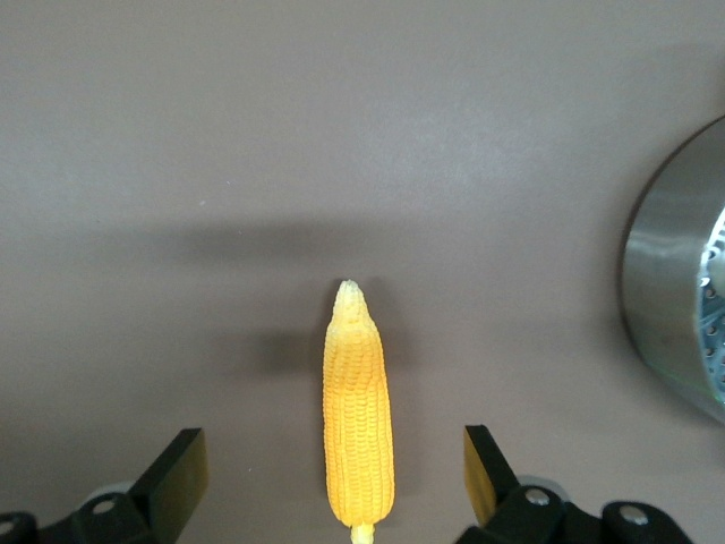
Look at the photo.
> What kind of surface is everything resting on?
Everything is on a plain, smooth, greyish surface with a slight sheen.
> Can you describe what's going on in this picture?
An ear of yellow corn lies upright in the frame on a plain grey surface, between the two dark fingers of a gripper at the bottom. At the right edge, part of a round, shiny metal object with small holes is visible. Soft shadows fall across the surface around the corn.
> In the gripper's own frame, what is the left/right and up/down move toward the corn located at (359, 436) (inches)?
0.3 in right and 2.6 in down to line up with the corn located at (359, 436).
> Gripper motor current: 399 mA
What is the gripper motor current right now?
The gripper motor current reads 399 mA.
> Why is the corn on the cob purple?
The corn isn't purple; it's yellow.
